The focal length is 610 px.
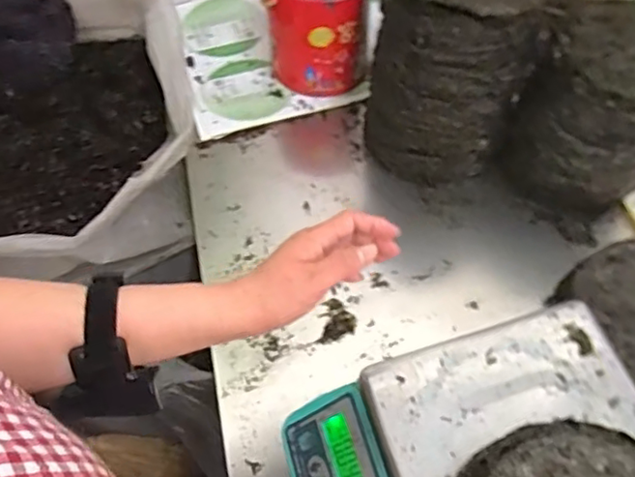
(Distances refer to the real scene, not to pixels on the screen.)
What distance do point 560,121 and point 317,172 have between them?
33.8cm

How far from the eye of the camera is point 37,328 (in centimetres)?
39.4

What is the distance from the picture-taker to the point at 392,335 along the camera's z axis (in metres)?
0.736

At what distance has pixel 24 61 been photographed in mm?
1050

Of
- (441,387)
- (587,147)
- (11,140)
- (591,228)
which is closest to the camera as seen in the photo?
(441,387)

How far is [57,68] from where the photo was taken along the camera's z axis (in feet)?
3.478

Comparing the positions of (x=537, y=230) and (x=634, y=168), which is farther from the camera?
(x=537, y=230)

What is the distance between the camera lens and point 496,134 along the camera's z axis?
0.815 meters

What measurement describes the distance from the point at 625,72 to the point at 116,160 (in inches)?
29.34

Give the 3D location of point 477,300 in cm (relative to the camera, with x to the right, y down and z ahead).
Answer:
(20.1, 7.7, 74.8)

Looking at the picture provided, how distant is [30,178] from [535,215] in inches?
30.56

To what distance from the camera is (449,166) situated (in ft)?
2.672

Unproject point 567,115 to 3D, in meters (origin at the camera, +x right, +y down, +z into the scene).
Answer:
(0.294, -0.144, 0.689)

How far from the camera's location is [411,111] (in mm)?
750

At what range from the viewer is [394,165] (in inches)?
33.04

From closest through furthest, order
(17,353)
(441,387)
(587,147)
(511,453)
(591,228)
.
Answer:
(17,353) < (511,453) < (441,387) < (587,147) < (591,228)

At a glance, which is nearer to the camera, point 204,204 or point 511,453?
point 511,453

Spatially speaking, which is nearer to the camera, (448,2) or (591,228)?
(448,2)

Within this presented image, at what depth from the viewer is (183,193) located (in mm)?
883

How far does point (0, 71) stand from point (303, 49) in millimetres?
543

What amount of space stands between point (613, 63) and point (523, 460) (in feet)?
1.434

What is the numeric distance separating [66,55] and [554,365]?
3.041ft

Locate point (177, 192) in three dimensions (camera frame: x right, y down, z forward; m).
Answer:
(-0.199, -0.067, 0.877)
